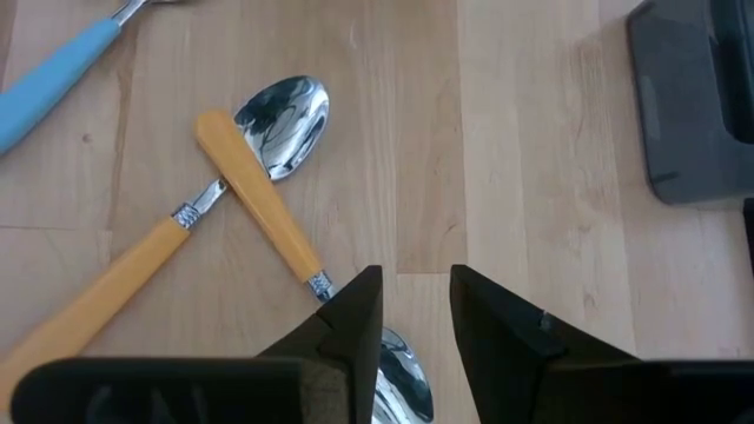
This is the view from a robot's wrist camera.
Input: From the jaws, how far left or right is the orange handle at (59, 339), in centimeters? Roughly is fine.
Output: That's 14cm left.
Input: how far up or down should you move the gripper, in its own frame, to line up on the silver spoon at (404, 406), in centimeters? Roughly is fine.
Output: Go 9cm down.
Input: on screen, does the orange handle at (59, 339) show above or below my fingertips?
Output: The orange handle at (59, 339) appears below the fingertips in the photo.
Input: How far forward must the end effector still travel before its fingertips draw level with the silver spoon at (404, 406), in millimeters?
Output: 41mm more.
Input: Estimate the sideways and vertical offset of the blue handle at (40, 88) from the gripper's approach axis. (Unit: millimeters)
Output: Move 157mm left and 49mm up.
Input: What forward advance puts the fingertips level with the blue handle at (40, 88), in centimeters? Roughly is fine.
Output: 8cm from the fingertips.
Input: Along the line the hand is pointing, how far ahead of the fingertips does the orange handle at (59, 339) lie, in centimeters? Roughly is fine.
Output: 3cm.
